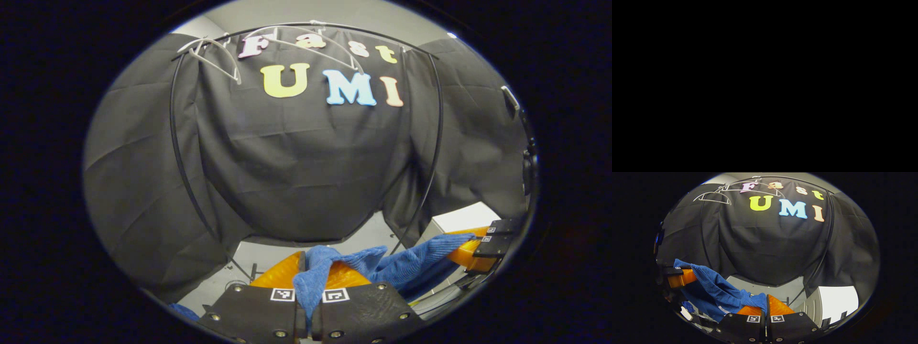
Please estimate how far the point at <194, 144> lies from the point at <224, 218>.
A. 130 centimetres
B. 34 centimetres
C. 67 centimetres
C
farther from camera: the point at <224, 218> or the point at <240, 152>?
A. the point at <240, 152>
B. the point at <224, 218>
B
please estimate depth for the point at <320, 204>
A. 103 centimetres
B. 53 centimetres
A
